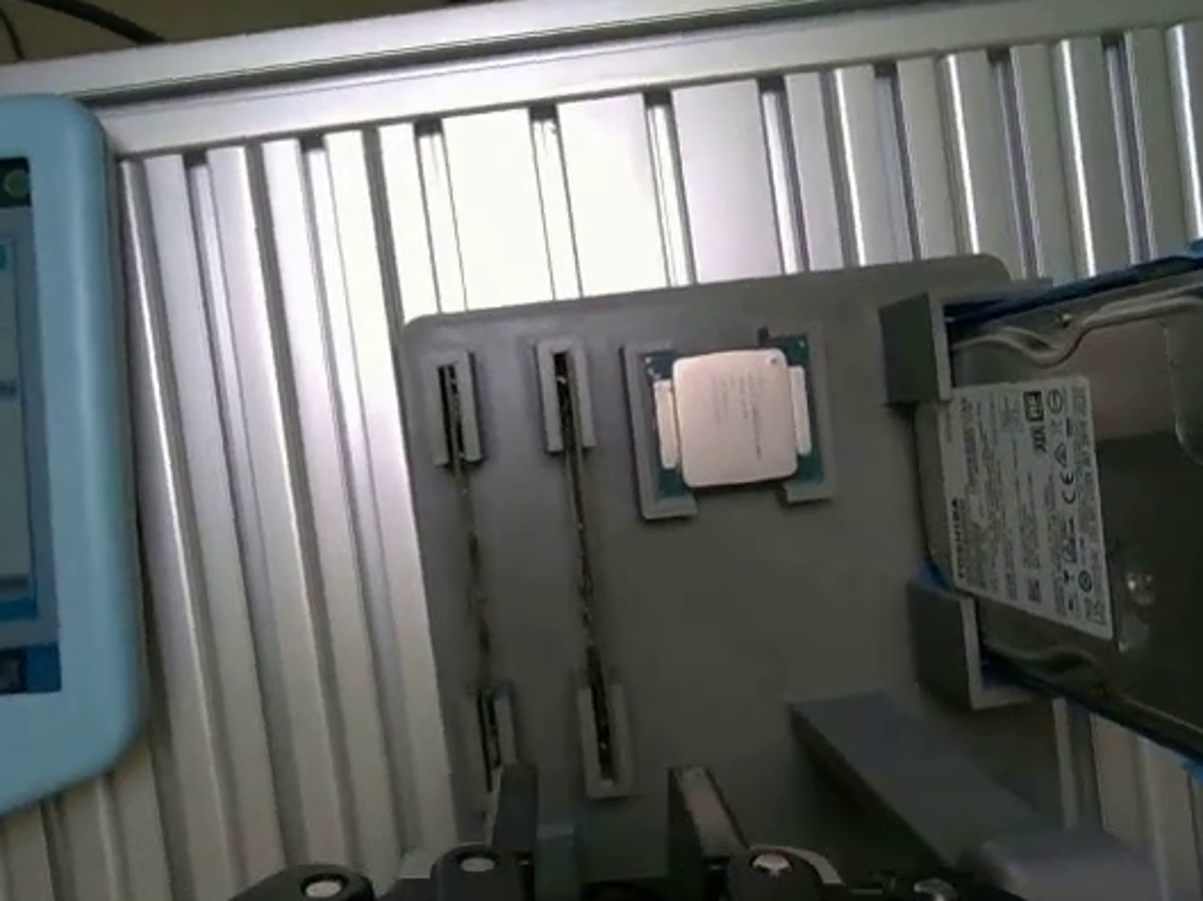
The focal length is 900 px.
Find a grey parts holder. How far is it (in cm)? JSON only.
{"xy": [742, 606], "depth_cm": 30.2}
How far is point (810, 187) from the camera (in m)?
0.31
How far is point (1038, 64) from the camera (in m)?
0.31
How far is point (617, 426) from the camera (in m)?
0.30
